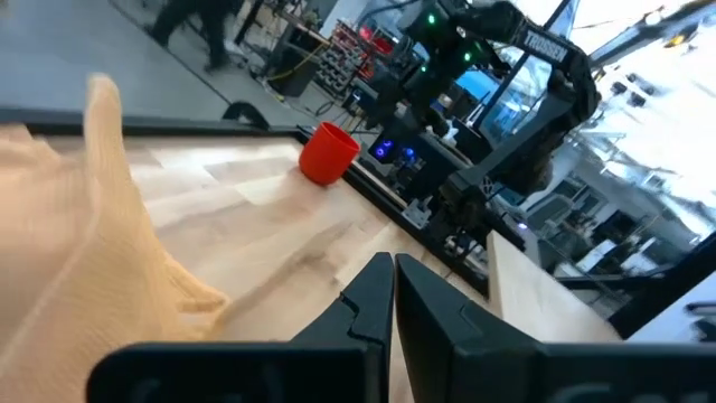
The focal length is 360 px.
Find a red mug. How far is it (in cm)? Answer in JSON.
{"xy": [329, 152], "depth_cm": 62.2}
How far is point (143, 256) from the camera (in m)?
0.187
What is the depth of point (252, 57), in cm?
375.8
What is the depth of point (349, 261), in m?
0.499
